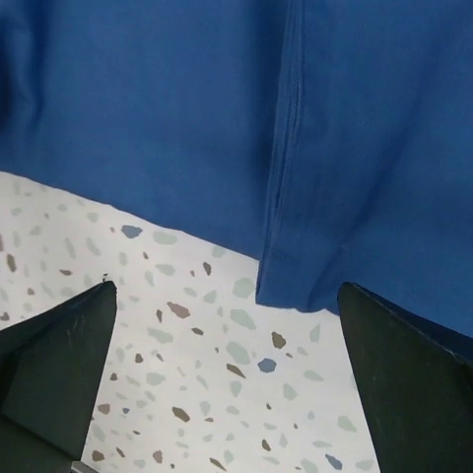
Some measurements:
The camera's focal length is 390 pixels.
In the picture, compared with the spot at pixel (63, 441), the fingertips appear higher.
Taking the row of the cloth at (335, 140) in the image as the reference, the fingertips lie below it.
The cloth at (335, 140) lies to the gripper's right.
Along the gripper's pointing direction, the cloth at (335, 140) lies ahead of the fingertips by 0.09 m.
